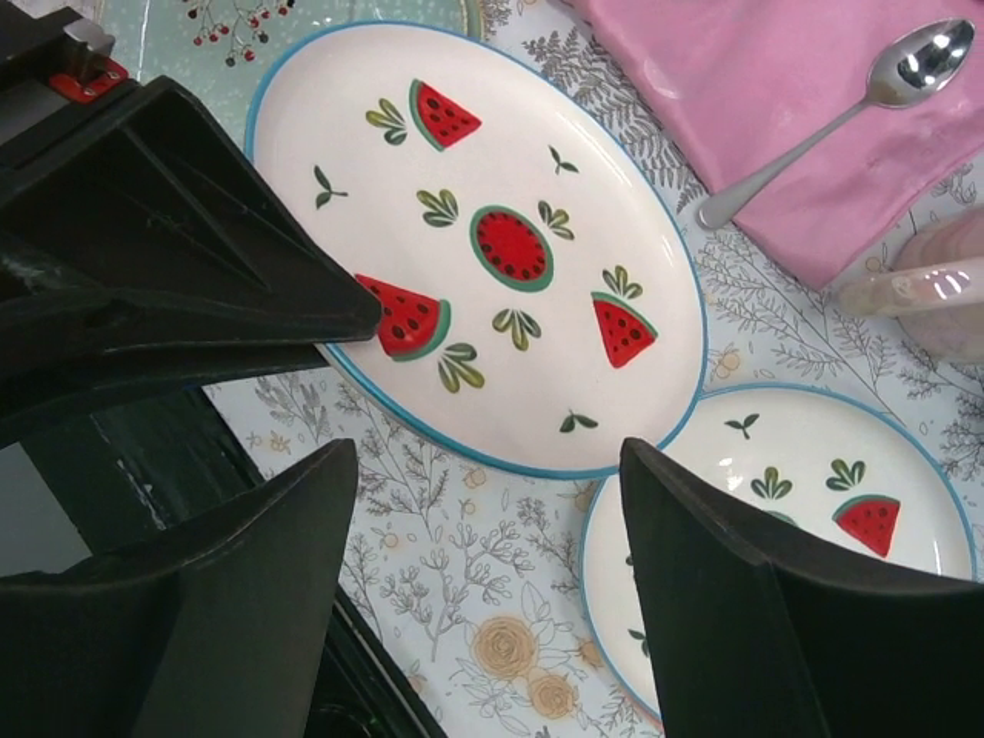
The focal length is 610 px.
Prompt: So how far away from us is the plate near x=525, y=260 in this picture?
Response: approx. 23.9cm

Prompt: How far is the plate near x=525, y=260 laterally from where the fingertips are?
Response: right by 1.4cm

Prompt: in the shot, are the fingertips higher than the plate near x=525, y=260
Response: no

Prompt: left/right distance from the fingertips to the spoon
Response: right by 23.3cm

